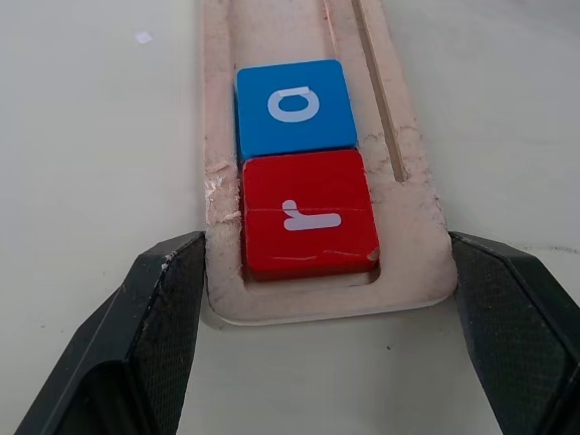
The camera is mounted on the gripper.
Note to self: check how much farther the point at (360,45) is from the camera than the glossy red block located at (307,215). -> Approx. 3.3cm
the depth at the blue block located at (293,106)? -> Approx. 11.0cm
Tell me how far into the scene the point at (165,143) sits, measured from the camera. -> Approx. 11.9cm
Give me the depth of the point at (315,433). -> Approx. 8.5cm
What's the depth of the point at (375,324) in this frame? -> Approx. 9.6cm
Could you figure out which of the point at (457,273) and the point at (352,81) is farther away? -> The point at (352,81)
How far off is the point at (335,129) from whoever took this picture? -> Approx. 10.6cm
